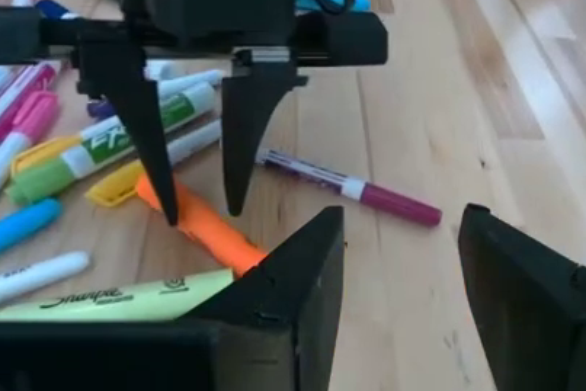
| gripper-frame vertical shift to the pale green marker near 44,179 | Down: 4.0 cm |
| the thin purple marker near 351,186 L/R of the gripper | Left |
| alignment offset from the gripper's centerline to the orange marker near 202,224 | Left: 8.9 cm, down: 5.8 cm |
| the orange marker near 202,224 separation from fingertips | 15.0 cm |
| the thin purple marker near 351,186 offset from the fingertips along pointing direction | 14.8 cm |
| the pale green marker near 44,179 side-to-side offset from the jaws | Left: 17.1 cm |
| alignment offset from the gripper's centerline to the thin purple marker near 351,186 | Left: 1.7 cm, down: 5.7 cm |
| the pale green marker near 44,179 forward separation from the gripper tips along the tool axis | 11.9 cm |
